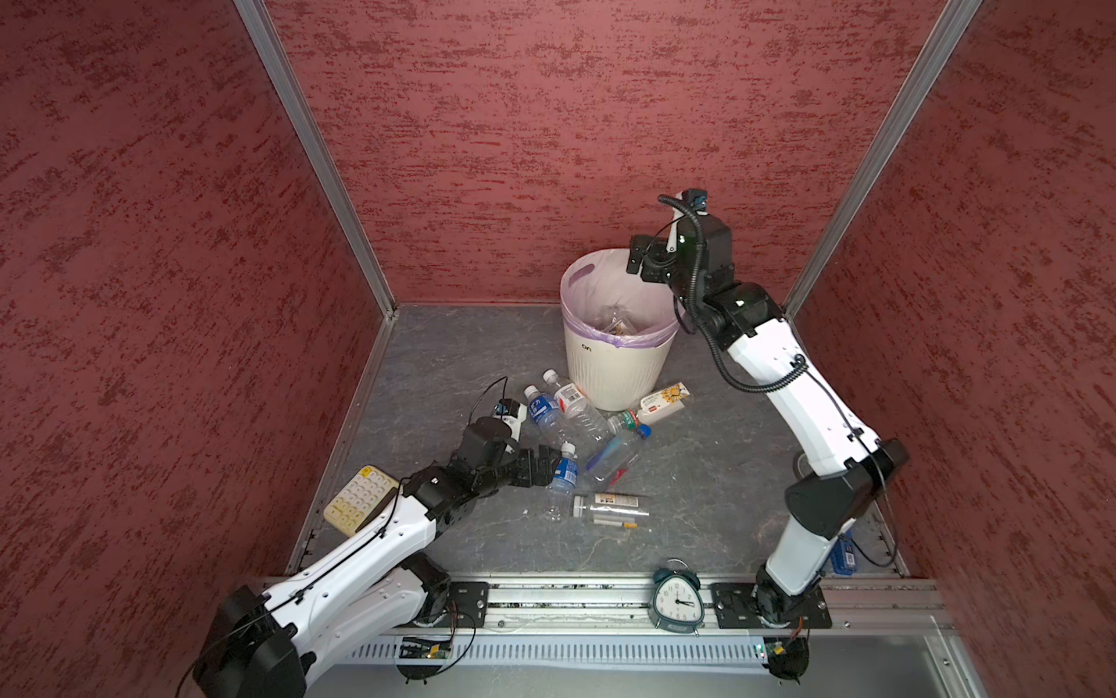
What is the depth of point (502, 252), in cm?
112.3
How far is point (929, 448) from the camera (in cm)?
79.2
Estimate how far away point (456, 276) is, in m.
1.197
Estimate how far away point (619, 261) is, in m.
0.947
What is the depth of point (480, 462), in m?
0.616
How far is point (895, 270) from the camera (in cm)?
87.4
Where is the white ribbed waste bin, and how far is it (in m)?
(621, 379), 0.902 m
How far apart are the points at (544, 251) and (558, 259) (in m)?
0.043
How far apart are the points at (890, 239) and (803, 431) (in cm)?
66.8
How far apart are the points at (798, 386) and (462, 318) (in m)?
0.945
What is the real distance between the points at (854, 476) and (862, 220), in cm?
78.3
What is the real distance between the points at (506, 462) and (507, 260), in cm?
63.3
